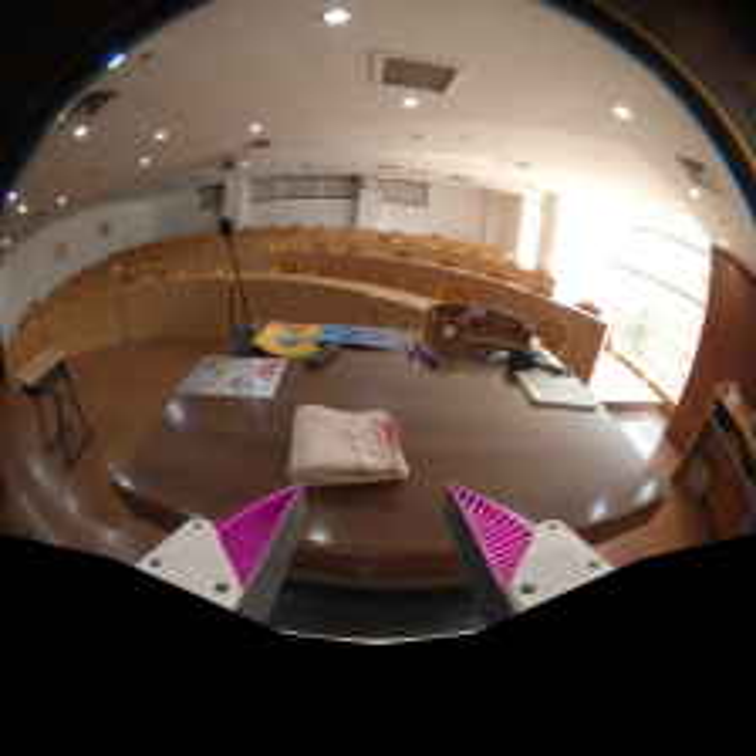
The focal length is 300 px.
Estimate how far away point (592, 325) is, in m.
2.267
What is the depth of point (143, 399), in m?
1.932
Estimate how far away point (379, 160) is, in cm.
407.8
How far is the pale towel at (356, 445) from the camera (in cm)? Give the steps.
Real span ≈ 18.1 cm
Edges: (291, 445), (396, 445)
Apparent span = 396 − 291 = 105 px
Distance from the camera = focal length × real span / apparent span = 300 × 18.1 / 105 = 51.7 cm
